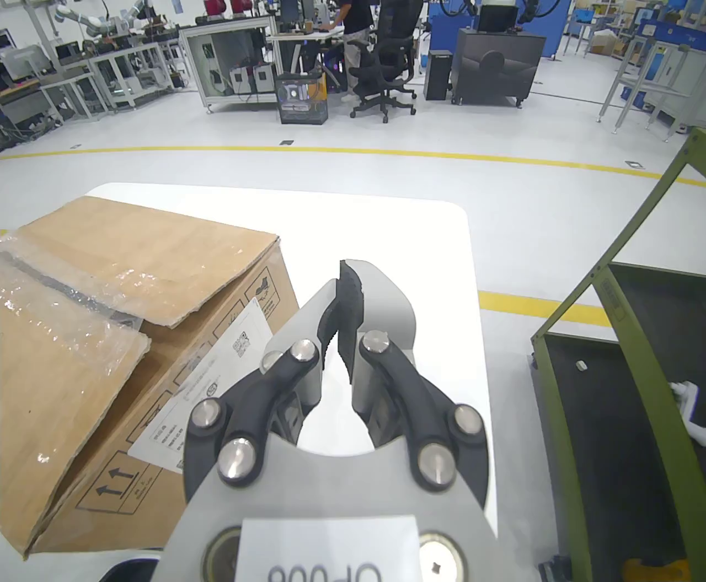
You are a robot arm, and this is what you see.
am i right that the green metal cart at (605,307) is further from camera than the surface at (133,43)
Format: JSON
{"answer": false}
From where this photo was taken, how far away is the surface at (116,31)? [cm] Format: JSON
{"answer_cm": 334.1}
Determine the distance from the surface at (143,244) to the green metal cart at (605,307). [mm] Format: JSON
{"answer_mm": 857}
